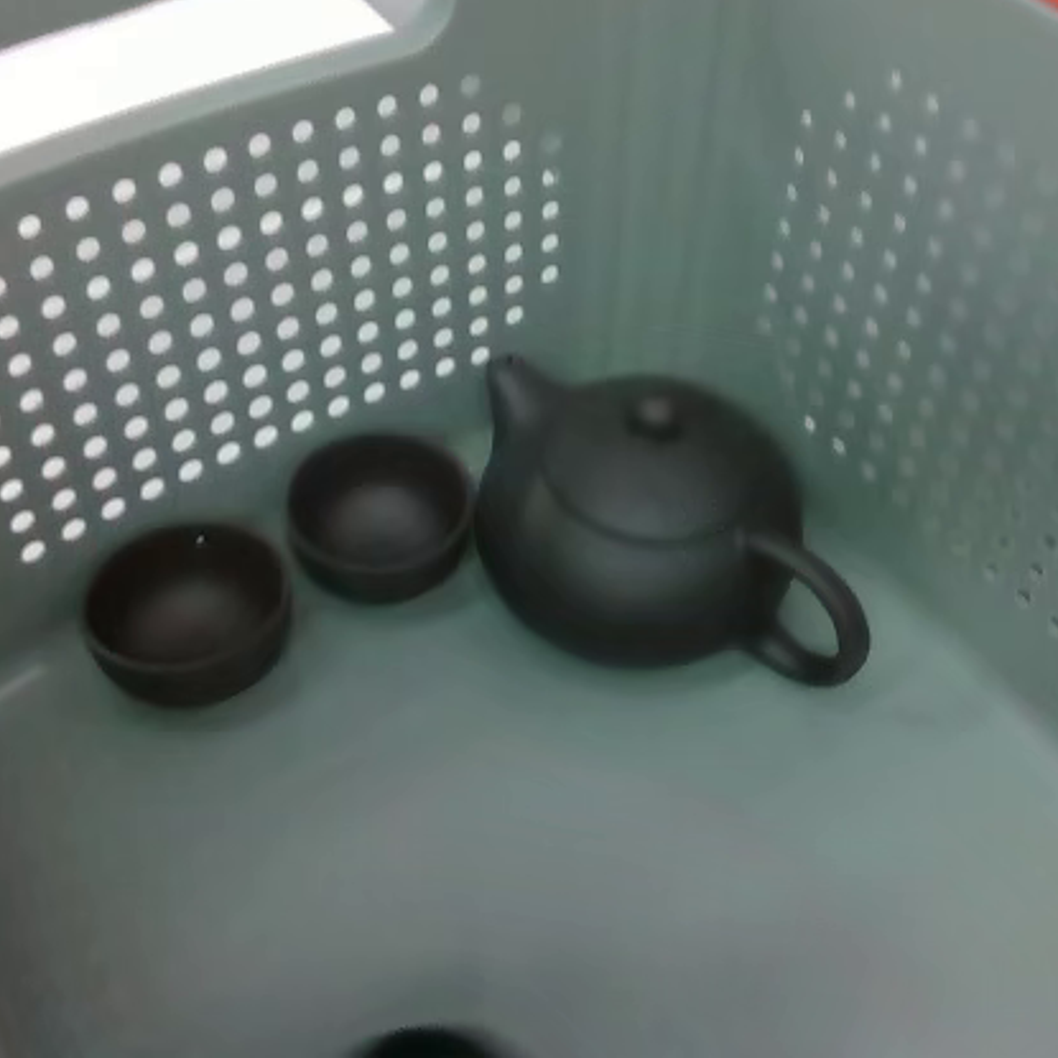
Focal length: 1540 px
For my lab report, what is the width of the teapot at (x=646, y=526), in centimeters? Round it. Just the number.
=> 8
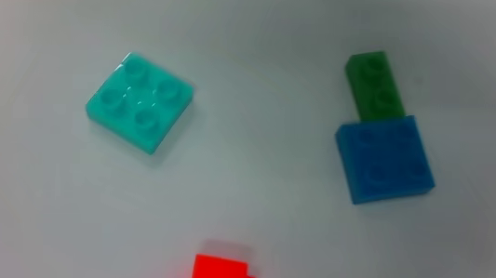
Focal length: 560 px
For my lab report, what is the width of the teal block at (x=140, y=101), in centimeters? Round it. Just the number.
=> 3
